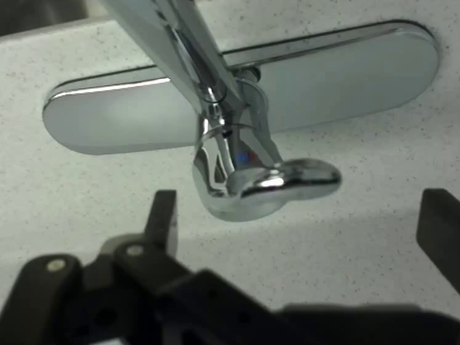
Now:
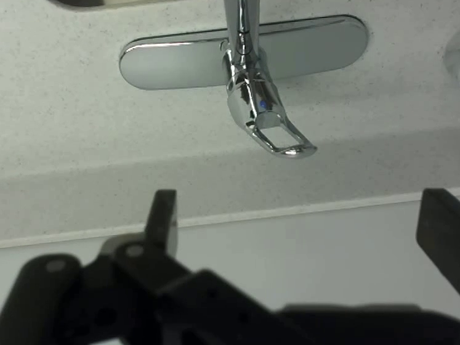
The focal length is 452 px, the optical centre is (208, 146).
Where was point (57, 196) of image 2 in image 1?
out of view
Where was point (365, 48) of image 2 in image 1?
[436, 72]
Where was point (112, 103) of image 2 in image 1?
[52, 174]
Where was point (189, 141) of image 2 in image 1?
hidden
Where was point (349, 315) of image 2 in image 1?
on the gripper
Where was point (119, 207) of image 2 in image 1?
hidden
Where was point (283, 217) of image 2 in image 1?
out of view
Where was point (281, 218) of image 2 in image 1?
out of view
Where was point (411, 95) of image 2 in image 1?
out of view
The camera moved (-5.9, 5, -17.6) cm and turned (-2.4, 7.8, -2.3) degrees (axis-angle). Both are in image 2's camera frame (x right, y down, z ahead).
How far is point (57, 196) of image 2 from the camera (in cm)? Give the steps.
Match in image 1: out of view, so can't triangulate
Estimated depth ≈ 54.0 cm
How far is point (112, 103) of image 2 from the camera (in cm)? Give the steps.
Match in image 1: (52, 174)
Lens distortion: small
Corrected for the turn = (52, 174) rotated by (2.4, -7.8, 2.3) degrees = (-21, 148)
Disparity in x = -21 − 112 = -133 px
Pixels from centre = -21 − 208 = -229 px
Depth = (focal length × move right − pixels from centre × move ahead) ÷ disparity = (452 × (-5.9) − (-229) × (-17.6)) ÷ (-133) = (-2666.8 − 4030.4) ÷ (-133) = -6697.2 ÷ (-133) = 50.4 cm
